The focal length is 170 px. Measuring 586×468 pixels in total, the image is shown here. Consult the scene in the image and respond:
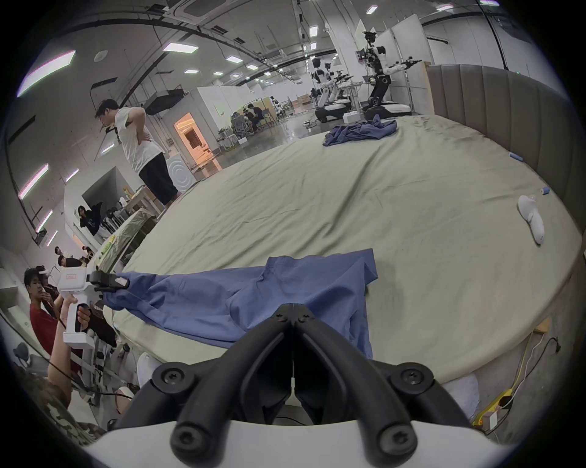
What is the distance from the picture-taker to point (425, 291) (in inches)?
6.93

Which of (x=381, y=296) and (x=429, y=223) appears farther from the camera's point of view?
(x=429, y=223)

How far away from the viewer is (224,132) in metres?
5.609

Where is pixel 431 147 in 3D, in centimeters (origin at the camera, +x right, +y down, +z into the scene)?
(47.0, -29.6, 41.4)

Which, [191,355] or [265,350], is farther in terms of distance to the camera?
[191,355]

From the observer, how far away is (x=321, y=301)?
0.185m

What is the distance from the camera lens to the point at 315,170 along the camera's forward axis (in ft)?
1.781

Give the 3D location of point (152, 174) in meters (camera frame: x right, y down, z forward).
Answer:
(-1.193, -0.515, 1.103)

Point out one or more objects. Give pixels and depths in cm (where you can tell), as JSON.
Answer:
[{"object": "bed", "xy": [349, 196], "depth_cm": 37.3}, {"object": "white sock", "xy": [532, 222]}, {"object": "blue short-sleeved shirt", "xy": [253, 298]}]

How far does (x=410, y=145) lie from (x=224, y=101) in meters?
7.825

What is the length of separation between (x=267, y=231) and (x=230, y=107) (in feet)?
25.898

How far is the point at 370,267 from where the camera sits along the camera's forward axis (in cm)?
21.2

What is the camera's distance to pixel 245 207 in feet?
1.730

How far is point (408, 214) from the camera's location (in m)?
0.279

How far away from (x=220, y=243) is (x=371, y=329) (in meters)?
0.391

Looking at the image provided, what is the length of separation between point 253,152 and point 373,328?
160.91 inches

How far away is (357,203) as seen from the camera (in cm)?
35.0

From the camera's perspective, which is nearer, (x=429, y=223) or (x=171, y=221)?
(x=429, y=223)
